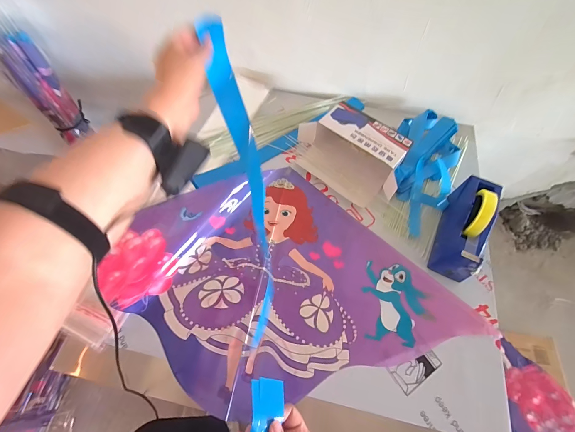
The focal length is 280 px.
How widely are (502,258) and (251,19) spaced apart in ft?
3.819

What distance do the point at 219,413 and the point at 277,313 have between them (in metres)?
0.182

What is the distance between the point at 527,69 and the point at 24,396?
5.158 feet

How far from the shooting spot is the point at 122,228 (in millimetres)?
282

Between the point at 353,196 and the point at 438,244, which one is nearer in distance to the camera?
the point at 438,244

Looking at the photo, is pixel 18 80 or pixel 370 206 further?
pixel 18 80

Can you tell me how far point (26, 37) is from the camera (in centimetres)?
75.6

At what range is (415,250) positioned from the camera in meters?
0.599

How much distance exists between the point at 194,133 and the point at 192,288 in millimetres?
389

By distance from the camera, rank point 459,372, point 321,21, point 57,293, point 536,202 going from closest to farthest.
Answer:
point 57,293
point 459,372
point 321,21
point 536,202

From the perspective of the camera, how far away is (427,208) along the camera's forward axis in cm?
64.2

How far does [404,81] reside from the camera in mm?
736

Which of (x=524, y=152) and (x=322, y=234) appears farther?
(x=524, y=152)

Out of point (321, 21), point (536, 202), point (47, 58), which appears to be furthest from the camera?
point (536, 202)

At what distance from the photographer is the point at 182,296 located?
0.547 meters

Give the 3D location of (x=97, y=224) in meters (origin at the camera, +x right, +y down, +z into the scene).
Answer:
(-0.171, 0.008, 0.250)

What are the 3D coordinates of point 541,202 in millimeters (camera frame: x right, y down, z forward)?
(1047, -54, 1145)

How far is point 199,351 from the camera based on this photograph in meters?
0.502

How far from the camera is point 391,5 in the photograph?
2.182ft

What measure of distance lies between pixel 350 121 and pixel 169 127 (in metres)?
0.468

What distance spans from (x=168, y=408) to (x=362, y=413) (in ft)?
1.873

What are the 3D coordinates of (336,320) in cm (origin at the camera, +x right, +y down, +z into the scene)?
(9.4, 20.1, 53.7)

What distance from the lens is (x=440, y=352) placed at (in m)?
0.511
